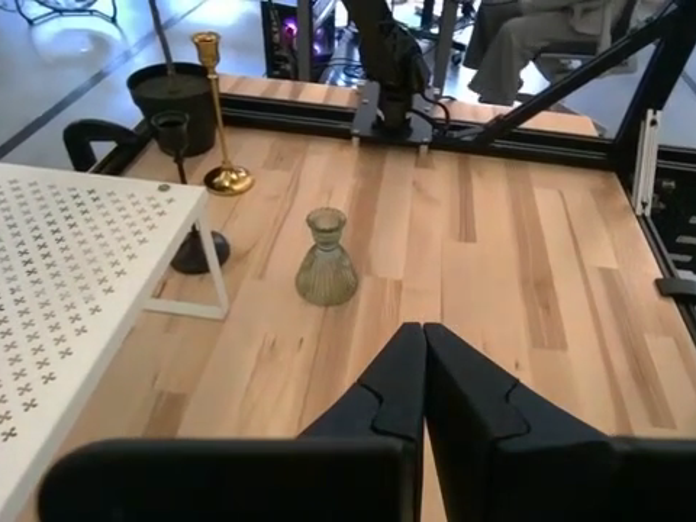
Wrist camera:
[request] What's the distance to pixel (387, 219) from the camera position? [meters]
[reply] around 0.650 m
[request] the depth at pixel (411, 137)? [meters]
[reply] around 0.769 m
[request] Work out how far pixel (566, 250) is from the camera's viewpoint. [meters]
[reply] around 0.612 m
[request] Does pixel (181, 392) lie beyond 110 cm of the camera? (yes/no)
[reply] no
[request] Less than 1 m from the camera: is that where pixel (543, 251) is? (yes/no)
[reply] yes
